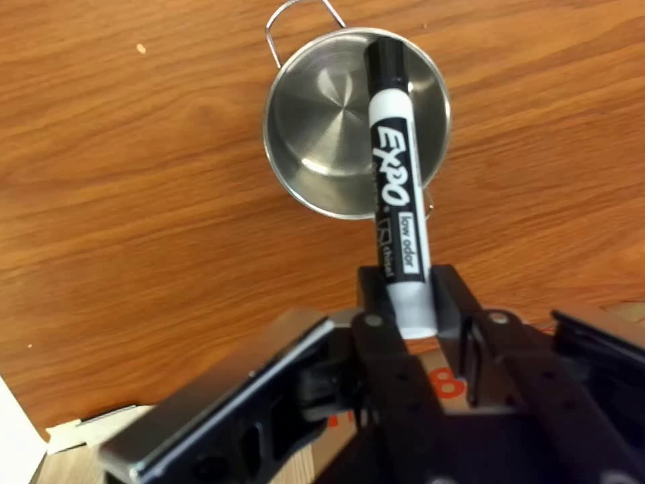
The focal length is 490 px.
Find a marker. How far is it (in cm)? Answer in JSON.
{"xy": [400, 217], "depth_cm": 16.9}
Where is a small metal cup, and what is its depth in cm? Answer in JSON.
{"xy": [314, 125], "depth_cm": 31.0}
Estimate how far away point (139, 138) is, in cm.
30.7
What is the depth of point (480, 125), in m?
0.320
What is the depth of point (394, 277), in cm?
16.2
